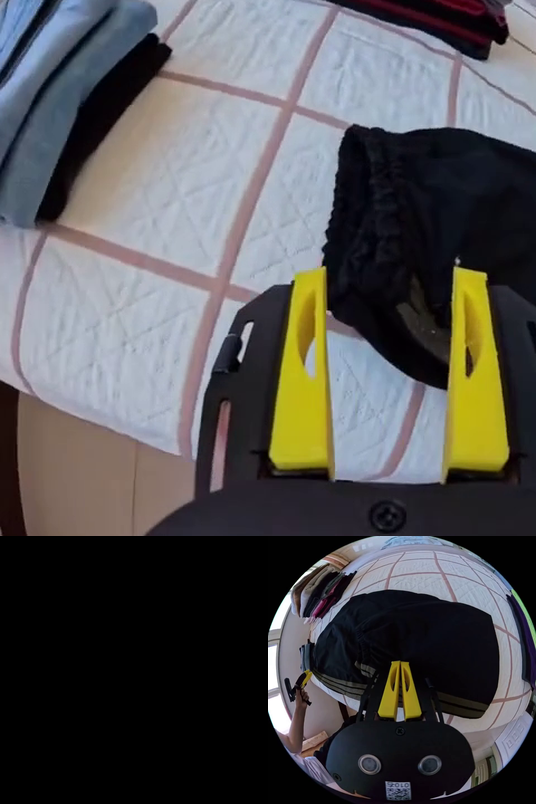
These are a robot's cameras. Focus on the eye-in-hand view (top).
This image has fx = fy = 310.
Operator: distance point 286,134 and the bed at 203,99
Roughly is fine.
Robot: approximately 10 cm
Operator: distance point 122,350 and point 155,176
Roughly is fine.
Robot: approximately 15 cm
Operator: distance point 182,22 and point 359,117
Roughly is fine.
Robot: approximately 27 cm
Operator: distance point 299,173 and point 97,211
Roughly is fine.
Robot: approximately 19 cm
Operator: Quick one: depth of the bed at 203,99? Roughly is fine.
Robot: approximately 31 cm
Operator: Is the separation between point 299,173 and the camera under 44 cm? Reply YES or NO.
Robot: YES
